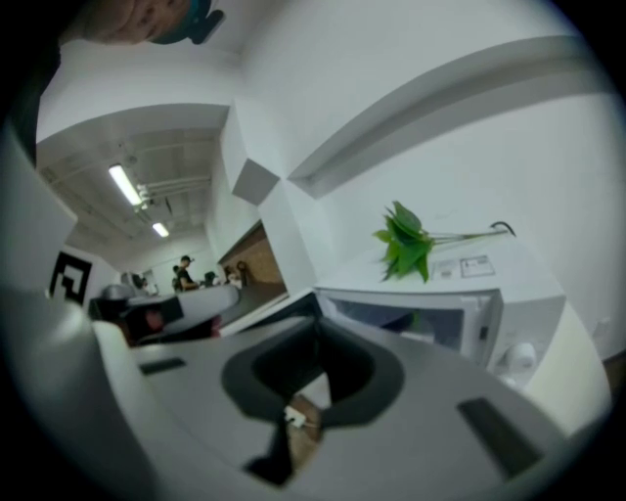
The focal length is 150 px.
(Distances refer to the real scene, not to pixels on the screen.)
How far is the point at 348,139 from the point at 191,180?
2990 mm

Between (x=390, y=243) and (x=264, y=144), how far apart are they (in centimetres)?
82.3

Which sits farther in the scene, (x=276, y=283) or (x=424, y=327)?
(x=276, y=283)

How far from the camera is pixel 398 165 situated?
0.494 meters

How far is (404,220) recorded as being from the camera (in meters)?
0.243

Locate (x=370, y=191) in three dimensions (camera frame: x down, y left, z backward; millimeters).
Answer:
(-250, -238, -613)

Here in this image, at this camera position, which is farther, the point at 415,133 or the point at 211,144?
the point at 211,144

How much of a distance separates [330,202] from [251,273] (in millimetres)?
2132

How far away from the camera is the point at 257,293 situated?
5.394 feet

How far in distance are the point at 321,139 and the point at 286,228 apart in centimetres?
48.8

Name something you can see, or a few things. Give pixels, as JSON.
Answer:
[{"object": "microwave", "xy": [489, 314]}]

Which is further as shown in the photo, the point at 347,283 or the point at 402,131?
the point at 402,131

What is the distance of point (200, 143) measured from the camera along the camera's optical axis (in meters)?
1.656

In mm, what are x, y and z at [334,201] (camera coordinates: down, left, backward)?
(-248, -92, -768)

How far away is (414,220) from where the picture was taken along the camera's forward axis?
10.23 inches

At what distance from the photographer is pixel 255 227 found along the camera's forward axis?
139.2 centimetres

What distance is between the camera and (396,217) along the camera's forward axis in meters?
0.248

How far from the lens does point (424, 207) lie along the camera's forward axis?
0.480 m
